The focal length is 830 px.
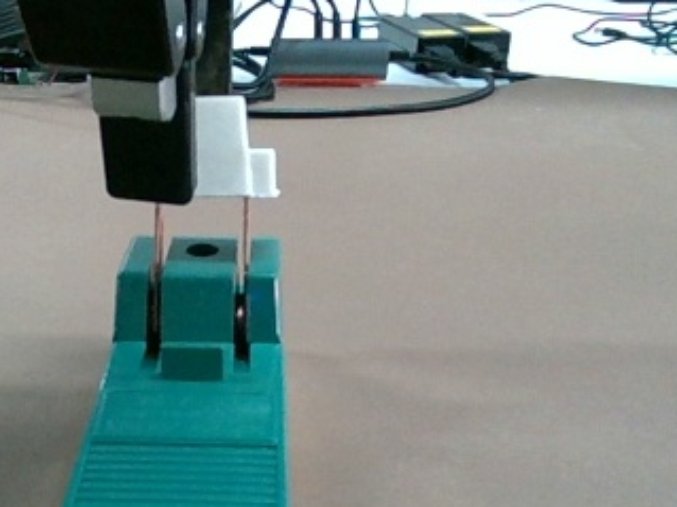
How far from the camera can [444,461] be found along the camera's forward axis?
213mm

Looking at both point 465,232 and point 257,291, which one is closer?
point 257,291

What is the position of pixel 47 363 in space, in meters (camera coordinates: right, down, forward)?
(-0.092, 0.035, 0.249)

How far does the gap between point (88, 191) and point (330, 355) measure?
0.19 metres

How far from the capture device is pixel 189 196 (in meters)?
0.19

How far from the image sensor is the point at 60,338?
26.4 cm

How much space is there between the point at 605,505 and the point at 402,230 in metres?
0.18

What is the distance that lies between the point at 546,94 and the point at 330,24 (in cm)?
24.5

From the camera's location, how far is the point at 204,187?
0.21 m

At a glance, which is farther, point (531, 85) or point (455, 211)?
point (531, 85)

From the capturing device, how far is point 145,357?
192 mm

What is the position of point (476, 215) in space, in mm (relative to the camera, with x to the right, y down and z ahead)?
(61, -16, 386)

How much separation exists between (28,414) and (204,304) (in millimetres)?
70

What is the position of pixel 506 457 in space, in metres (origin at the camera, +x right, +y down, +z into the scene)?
(0.043, 0.053, 0.217)

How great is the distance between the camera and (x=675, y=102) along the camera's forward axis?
602 millimetres

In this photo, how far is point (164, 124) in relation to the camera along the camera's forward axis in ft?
0.60

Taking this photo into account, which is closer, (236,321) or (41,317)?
(236,321)

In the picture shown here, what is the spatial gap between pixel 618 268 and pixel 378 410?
146mm

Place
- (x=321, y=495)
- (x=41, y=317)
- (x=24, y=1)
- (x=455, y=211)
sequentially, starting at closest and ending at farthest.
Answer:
(x=24, y=1) → (x=321, y=495) → (x=41, y=317) → (x=455, y=211)

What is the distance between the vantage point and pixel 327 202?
397mm

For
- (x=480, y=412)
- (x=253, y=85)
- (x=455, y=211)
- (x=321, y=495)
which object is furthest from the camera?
(x=253, y=85)

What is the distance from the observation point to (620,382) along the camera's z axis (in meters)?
0.25

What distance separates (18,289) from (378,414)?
151mm
